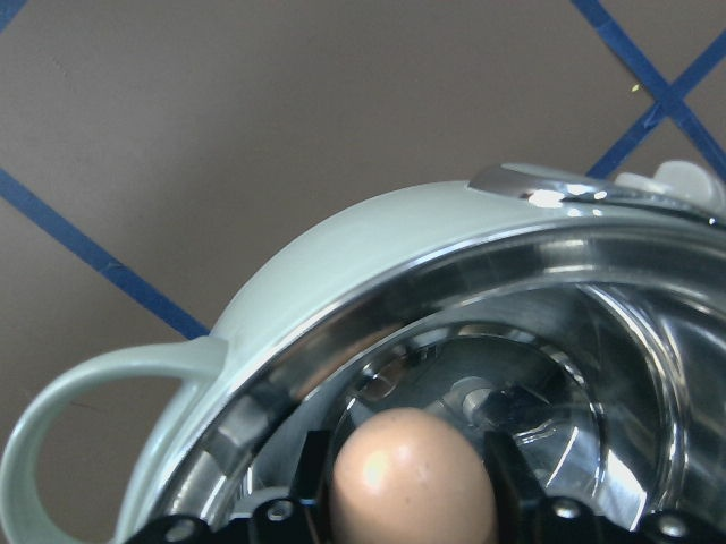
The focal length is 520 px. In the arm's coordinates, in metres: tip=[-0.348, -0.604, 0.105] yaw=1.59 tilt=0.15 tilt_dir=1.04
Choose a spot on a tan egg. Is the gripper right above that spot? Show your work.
Tan egg: pixel (410, 484)
Going straight down, the gripper lands at: (406, 461)
Offset right in the picture ≈ -0.005 m
Offset up in the picture ≈ 0.011 m, after correcting for the viewing angle (in raw pixels, the point is below the landing spot)
Picture right, in the arm's axes = (cos(yaw), sin(yaw)) = (cos(1.59), sin(1.59)) = (-0.019, 1.000)
Picture up, in the arm's axes = (-sin(yaw), cos(yaw)) = (-1.000, -0.019)
Move = offset right * picture right + offset up * picture up = -0.005 * (-0.019, 1.000) + 0.011 * (-1.000, -0.019) = (-0.011, -0.005) m
Goal = tip + move = (-0.348, -0.604) + (-0.011, -0.005) = (-0.359, -0.609) m
Length of the move = sqrt((-0.011)^2 + (-0.005)^2) = 0.012 m
Lined up (within 0.02 m)? 0.012 < 0.02, so yes
